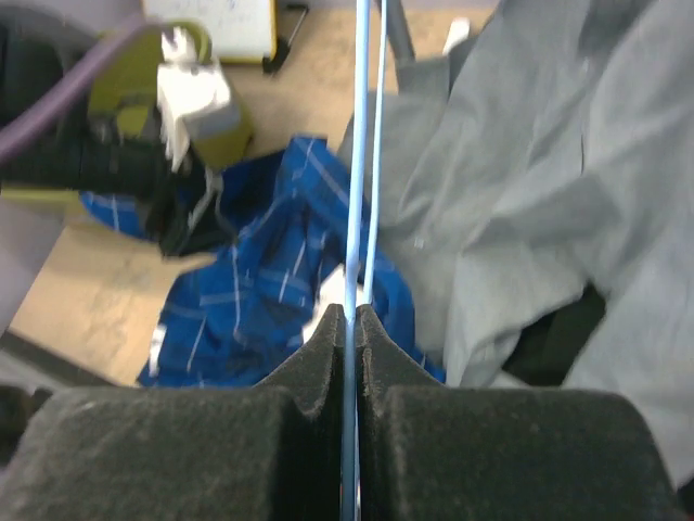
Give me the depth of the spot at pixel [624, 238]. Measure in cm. 26.0 centimetres
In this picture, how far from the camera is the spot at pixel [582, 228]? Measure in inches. 11.4 inches
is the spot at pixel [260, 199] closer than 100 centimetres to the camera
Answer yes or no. Yes
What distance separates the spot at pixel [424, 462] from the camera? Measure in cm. 3.1 centimetres
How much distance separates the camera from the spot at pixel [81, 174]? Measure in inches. 12.4 inches
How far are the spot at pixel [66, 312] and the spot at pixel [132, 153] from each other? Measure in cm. 48.1 centimetres
